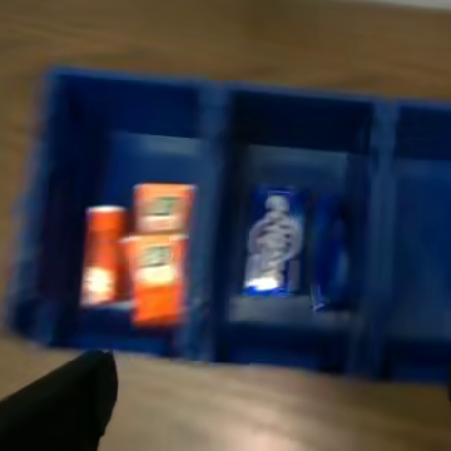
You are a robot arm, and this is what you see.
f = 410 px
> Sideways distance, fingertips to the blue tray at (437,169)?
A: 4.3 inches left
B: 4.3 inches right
B
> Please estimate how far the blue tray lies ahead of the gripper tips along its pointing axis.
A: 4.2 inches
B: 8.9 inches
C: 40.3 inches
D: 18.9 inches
B
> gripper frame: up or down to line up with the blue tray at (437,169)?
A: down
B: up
A
